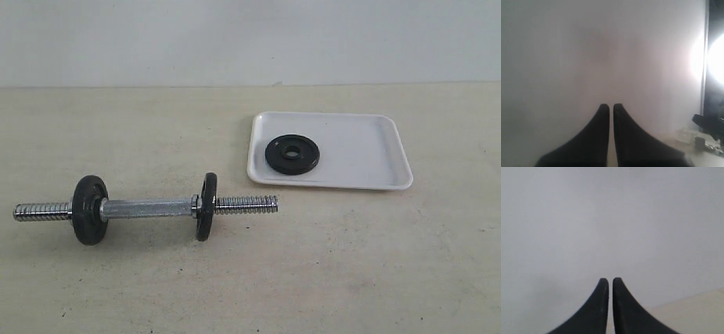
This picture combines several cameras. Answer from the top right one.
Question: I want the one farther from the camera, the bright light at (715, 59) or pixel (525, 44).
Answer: Probably the bright light at (715, 59).

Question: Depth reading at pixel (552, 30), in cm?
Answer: Looks like 67.6cm.

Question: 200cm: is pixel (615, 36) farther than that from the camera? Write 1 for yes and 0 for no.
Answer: 0

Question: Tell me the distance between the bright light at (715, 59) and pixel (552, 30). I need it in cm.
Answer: Roughly 176.0cm in a straight line.

